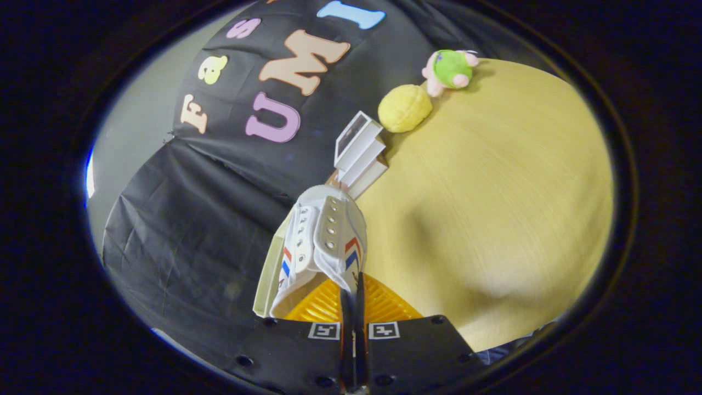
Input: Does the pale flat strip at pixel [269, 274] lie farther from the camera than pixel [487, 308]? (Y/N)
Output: Y
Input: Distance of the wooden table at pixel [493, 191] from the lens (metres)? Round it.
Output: 0.19 m
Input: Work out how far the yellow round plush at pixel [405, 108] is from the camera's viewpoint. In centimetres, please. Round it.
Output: 36 cm
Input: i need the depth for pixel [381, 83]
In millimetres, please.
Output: 656 mm
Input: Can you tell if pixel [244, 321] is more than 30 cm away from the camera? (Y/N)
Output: Y
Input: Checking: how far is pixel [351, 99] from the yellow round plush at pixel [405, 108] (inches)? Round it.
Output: 21 in
